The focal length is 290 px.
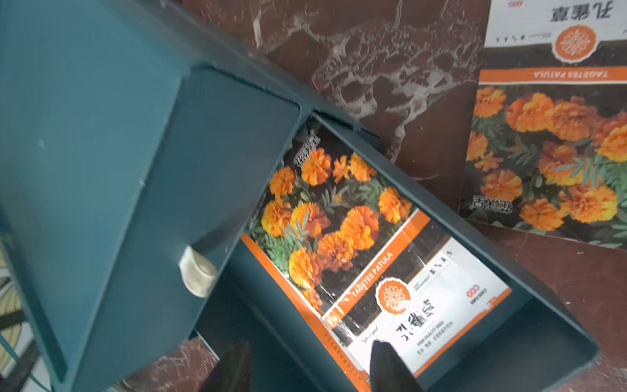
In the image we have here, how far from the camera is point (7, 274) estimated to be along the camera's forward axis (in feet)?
1.788

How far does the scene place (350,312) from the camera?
22.1 centimetres

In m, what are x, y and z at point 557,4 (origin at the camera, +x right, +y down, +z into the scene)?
(0.180, -0.131, 0.215)

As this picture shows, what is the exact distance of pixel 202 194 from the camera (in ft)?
0.446

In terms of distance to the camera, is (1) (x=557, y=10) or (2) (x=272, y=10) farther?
(2) (x=272, y=10)

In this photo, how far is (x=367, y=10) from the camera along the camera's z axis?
292 mm

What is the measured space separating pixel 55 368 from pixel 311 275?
0.528 ft

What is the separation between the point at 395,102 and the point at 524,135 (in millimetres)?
108

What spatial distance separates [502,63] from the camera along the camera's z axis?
23.1 centimetres

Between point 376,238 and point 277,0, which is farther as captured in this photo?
point 277,0

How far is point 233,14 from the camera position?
381 mm

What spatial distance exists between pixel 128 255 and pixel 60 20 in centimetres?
11.9

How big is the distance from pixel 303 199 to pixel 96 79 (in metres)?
0.148

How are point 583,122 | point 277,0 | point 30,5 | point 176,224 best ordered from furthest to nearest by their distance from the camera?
point 277,0, point 583,122, point 30,5, point 176,224

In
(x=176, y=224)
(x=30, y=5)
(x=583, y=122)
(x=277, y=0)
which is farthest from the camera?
(x=277, y=0)

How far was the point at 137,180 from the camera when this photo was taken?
0.111 meters

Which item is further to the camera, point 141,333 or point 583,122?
point 583,122

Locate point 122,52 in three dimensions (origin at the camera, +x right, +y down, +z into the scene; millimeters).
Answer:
(-76, -54, 114)

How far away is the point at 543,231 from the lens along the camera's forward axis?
224mm

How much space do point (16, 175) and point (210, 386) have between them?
22.3 centimetres

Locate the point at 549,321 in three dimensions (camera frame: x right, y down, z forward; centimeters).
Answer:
(12.8, 6.3, 16.1)

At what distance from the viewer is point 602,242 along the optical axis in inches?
8.19

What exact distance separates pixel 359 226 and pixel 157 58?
0.160m
